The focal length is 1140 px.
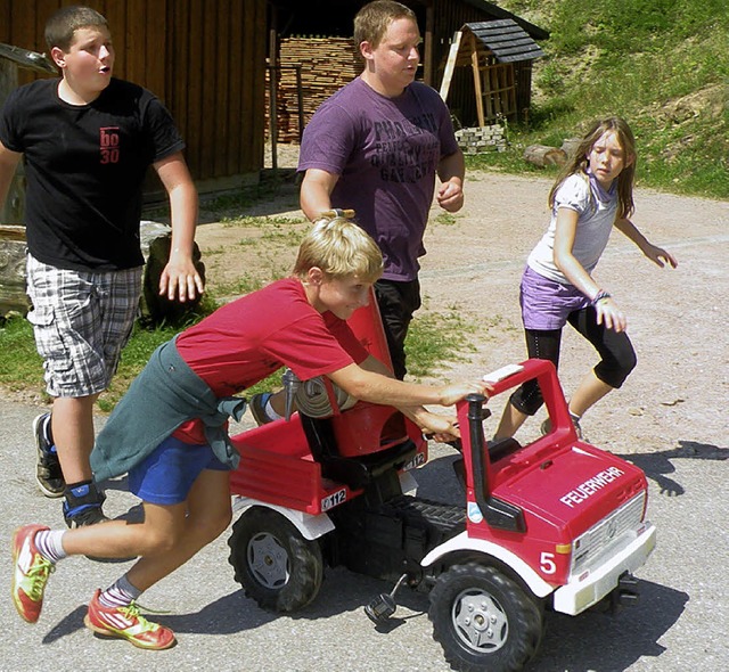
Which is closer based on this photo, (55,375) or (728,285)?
(55,375)

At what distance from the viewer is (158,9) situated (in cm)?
1327

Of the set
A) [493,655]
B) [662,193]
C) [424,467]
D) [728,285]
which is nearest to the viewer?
[493,655]

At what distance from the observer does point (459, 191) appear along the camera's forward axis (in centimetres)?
477

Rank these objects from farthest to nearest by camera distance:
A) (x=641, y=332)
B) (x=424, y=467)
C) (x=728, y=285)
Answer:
(x=728, y=285) > (x=641, y=332) > (x=424, y=467)

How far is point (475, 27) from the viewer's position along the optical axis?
2131 centimetres

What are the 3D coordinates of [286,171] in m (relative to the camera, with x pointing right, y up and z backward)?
(-1.18, 2.49, -17.25)

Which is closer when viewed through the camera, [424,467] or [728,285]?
[424,467]

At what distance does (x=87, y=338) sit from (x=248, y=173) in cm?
1136

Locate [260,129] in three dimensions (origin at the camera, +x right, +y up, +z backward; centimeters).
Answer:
(-144, 285, -1572)

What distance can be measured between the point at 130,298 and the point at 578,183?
197 cm

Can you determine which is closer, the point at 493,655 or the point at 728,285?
the point at 493,655

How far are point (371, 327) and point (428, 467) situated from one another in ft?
4.75

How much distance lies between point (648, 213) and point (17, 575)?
11818 mm

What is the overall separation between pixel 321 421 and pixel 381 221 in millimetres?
1066

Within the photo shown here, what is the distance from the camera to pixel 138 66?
516 inches

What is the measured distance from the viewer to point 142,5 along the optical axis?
42.7 ft

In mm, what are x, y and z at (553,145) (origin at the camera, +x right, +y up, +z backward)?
(3346, 3387, -20250)

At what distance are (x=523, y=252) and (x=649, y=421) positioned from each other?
5460 mm

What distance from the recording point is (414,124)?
4617 millimetres

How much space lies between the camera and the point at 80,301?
4.41 metres

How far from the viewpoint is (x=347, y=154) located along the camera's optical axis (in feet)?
14.6

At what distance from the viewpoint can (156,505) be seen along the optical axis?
11.5 feet
